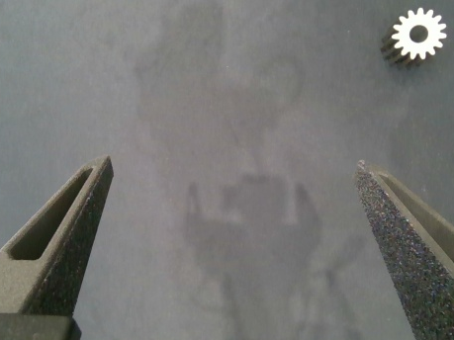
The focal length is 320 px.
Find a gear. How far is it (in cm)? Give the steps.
Position in the image: (411, 39)
Endpoints: (396, 23), (433, 54)
Apparent size = sqrt((433 - 396)**2 + (54 - 23)**2) = 48 px
Physical size ~ 4.0 cm
Depth = focal length * physical size / apparent size = 320 * 4.0 / 48 = 26.7 cm
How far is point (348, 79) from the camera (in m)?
0.296
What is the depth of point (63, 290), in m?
0.081
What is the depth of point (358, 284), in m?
0.304
